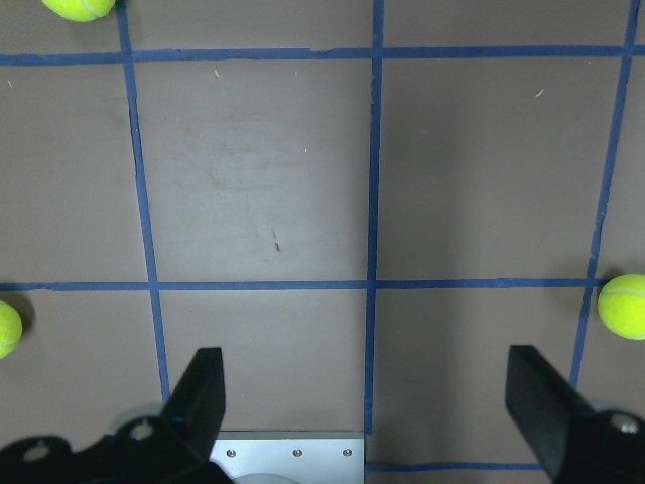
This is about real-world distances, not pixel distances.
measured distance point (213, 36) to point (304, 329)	12.5 inches
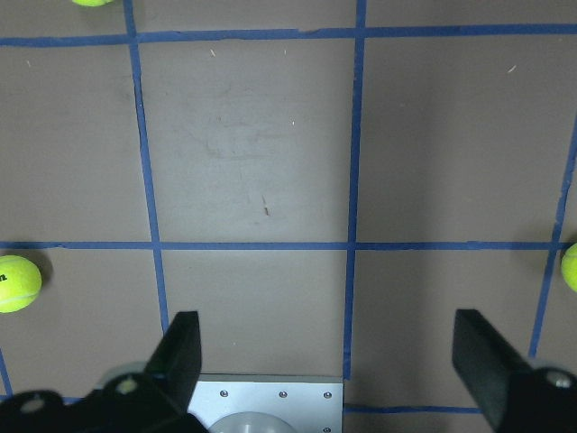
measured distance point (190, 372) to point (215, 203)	14.9 inches
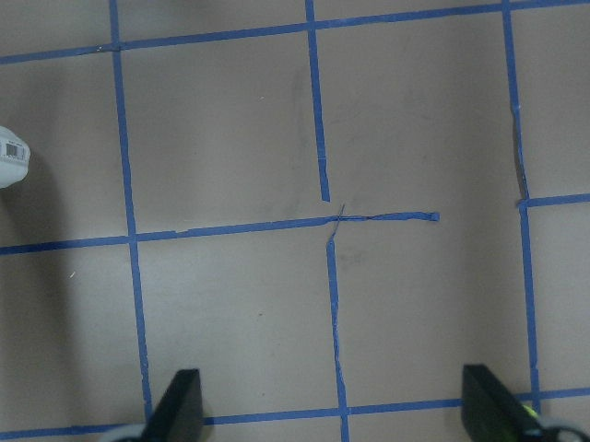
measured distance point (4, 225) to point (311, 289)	15.6 inches
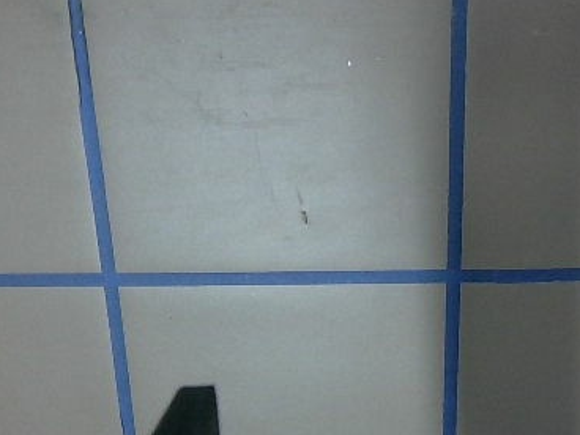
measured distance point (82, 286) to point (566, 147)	13.6 inches
